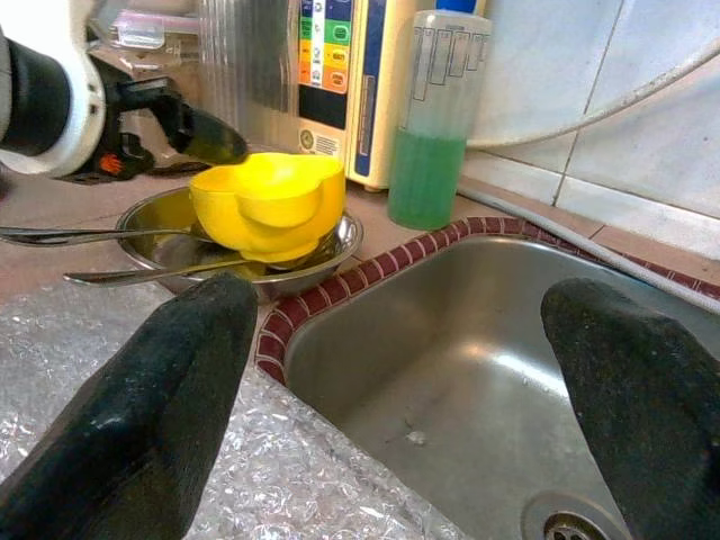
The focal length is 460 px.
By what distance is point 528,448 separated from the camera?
404 mm

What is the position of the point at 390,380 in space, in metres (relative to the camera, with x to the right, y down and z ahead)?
(0.027, 0.105, 0.410)

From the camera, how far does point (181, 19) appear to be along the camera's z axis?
407 mm

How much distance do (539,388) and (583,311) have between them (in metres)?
0.41

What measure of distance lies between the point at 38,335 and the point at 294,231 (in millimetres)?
142

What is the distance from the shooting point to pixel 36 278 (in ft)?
0.93

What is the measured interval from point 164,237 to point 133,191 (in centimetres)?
13.1

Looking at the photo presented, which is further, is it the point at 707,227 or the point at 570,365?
the point at 707,227

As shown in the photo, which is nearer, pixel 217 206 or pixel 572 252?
pixel 217 206

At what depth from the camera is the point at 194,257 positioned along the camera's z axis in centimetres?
32.4

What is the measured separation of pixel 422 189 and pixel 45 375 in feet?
0.96

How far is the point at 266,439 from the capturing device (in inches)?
6.71

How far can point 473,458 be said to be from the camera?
39.0cm

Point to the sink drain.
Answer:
(574, 527)

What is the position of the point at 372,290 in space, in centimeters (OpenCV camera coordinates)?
(0.9, 2.0, 33.9)

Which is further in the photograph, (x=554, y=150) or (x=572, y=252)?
(x=554, y=150)

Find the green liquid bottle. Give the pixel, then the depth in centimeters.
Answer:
(438,118), 35.9 centimeters

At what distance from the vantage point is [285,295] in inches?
11.46

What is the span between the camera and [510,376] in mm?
462
